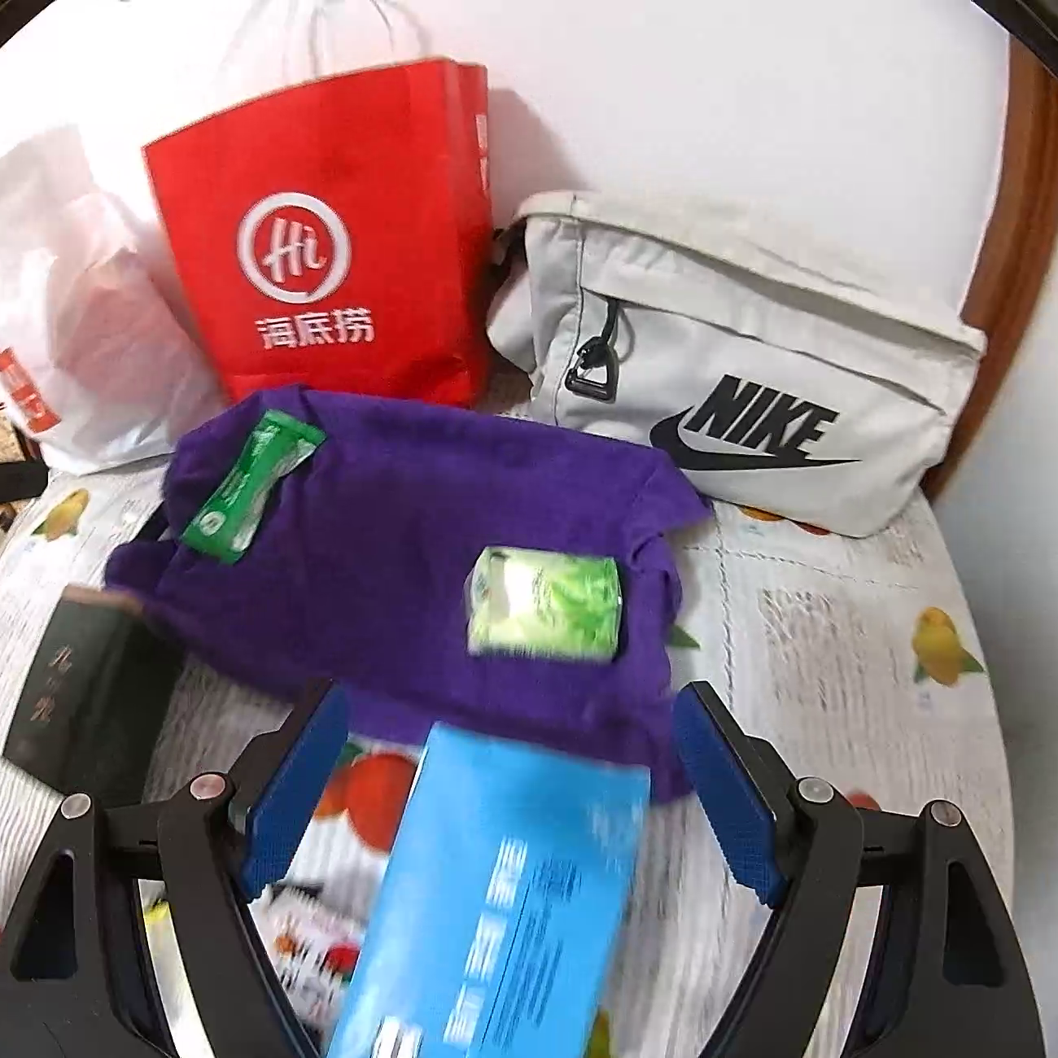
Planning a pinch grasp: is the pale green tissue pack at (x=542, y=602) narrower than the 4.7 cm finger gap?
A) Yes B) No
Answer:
B
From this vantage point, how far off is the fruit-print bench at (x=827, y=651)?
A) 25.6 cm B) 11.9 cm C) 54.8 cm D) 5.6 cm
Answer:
A
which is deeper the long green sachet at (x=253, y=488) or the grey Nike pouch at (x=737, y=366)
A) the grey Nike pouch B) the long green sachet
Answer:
B
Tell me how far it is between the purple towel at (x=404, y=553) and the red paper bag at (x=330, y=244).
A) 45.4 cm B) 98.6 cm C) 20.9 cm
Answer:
C
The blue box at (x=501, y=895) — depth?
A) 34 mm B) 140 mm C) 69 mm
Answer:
B
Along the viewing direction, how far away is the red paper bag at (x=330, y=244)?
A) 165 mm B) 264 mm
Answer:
B
